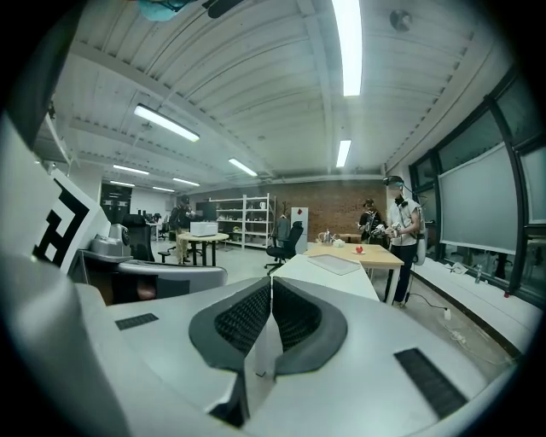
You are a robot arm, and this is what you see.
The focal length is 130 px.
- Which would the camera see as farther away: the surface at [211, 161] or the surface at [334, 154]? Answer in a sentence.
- The surface at [211, 161] is deeper.
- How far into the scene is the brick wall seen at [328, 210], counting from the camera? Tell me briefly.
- 4.09 m or so.
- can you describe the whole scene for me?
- it's a big indoor room with a white ribbed ceiling, long strip lights and a brick wall at the back. there are tables, white shelves and a dark office chair, and people standing near the windows on the right. a grey and black gripper fills the bottom of the view.
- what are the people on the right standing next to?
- they're next to a table with a light wooden top.
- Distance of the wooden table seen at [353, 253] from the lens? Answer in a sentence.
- It's roughly 1.27 m from the lens.
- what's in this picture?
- a wide fisheye view of a workshop-like office with tables, shelves, an office chair and a couple of people on the right, seen past a gripper up close.
